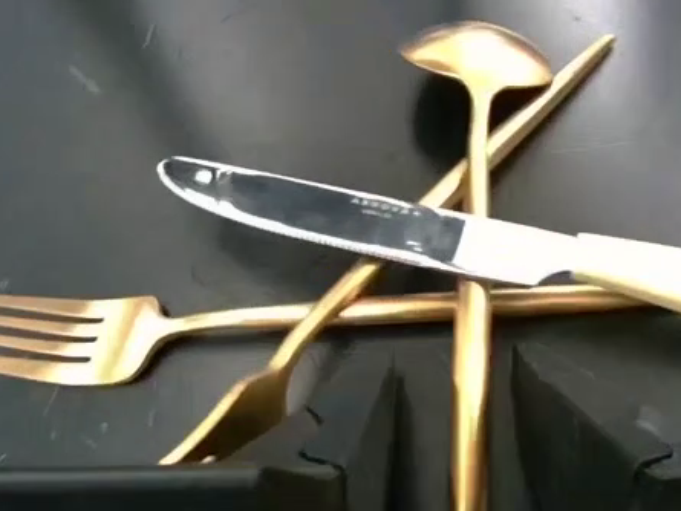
Which of the two gets the larger horizontal pixel coordinate, the gold fork at pixel (x=52, y=329) or the cream-handled steel knife at pixel (x=527, y=253)?
Answer: the cream-handled steel knife
Viewing this photo upside down, on which side of the cream-handled steel knife at pixel (x=527, y=253) does the gold fork at pixel (x=52, y=329) appear: right or left?
Answer: right
